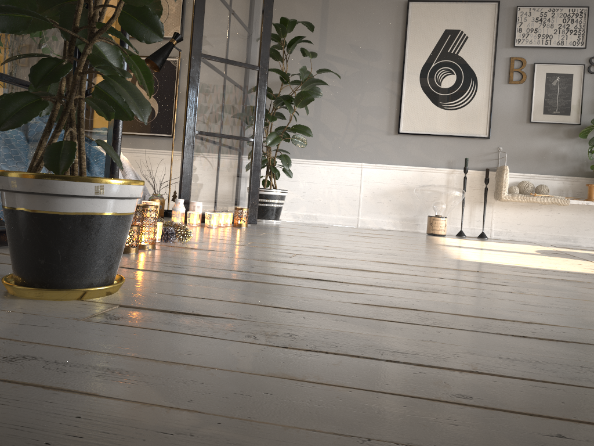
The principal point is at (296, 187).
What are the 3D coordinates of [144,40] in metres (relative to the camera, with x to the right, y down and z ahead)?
(-0.40, -0.38, 1.34)

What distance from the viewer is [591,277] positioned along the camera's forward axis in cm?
239

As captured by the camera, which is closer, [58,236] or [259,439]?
[259,439]

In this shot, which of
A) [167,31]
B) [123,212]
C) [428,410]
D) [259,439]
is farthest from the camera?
[167,31]

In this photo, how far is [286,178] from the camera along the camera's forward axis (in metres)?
4.93

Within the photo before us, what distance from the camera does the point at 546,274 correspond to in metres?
2.35

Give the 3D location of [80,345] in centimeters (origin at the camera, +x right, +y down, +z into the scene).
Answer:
(-38, 28, 90)

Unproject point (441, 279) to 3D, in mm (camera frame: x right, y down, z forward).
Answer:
(557, 352, 1982)

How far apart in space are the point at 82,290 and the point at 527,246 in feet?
11.7

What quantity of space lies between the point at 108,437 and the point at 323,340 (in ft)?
1.71

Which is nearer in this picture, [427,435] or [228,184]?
[427,435]

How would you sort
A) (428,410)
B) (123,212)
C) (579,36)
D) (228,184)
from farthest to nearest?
(579,36), (228,184), (123,212), (428,410)

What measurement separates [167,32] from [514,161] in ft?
11.6

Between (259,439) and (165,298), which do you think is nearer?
(259,439)

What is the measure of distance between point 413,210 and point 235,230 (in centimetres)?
195

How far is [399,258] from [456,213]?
228 cm

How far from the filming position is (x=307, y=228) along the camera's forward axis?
4.11 m

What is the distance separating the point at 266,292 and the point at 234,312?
10.8 inches

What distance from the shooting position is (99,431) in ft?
1.98

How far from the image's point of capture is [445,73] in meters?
4.66

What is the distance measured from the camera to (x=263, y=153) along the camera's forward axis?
498 cm

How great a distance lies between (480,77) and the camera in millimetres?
4609

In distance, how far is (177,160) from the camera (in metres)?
5.13
